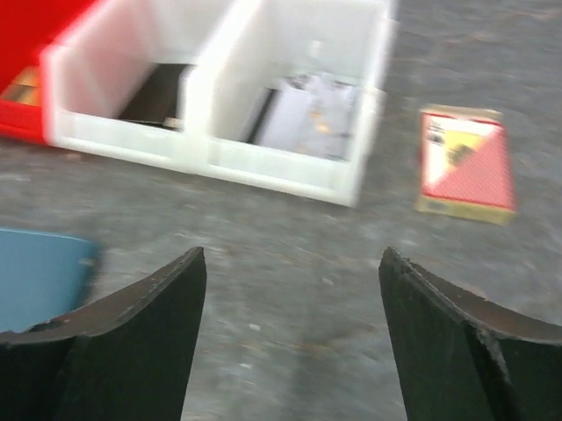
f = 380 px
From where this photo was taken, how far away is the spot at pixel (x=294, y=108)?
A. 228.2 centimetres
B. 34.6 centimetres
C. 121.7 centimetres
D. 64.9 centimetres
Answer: B.
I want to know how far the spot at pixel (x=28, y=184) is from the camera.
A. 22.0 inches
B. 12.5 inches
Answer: B.
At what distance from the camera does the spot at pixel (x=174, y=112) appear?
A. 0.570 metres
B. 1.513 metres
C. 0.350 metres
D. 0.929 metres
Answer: C.
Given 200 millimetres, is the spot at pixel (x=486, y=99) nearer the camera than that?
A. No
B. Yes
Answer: A.
